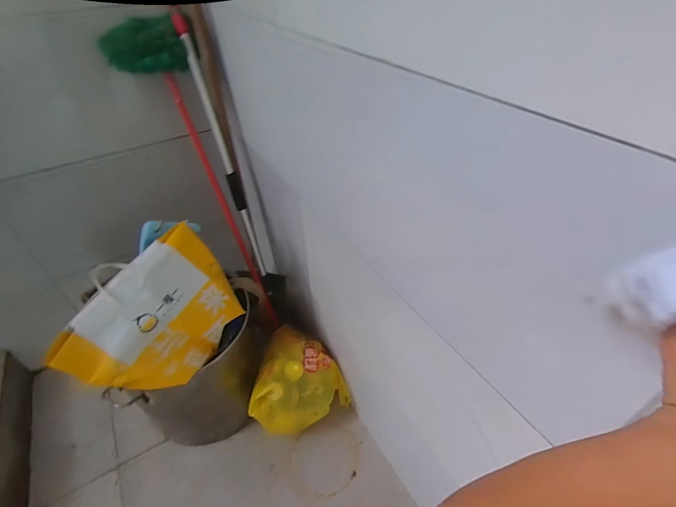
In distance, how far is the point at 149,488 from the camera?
1.156m

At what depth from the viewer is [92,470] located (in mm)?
1190

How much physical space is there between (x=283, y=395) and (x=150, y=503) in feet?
1.777

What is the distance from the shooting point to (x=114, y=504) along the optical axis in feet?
3.787

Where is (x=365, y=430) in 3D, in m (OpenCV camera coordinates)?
(0.095, 0.615, 1.251)

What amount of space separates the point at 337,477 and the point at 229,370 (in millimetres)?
486

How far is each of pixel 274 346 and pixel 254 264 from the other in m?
0.309

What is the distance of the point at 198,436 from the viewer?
1.134 m

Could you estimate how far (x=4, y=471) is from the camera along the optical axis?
1.060 m

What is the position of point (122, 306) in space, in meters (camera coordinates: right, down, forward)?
(-0.535, 0.133, 0.896)

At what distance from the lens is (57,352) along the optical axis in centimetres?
82.8

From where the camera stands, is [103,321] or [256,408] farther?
[256,408]

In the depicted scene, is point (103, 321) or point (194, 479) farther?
point (194, 479)

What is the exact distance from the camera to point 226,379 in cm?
118.7

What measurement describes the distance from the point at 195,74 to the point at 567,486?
122.4cm

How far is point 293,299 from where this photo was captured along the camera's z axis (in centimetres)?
146.9

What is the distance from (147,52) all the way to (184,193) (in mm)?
1112

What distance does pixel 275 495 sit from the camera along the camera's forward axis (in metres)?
1.125

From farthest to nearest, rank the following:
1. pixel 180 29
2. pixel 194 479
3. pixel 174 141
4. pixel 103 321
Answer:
pixel 174 141 > pixel 194 479 > pixel 180 29 > pixel 103 321

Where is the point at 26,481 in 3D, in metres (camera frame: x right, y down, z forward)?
(-0.963, 0.708, 1.124)

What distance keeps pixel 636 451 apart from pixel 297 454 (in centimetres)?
114.7

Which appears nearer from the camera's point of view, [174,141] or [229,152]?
[229,152]

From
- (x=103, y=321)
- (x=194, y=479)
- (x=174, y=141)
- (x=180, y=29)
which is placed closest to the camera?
(x=103, y=321)
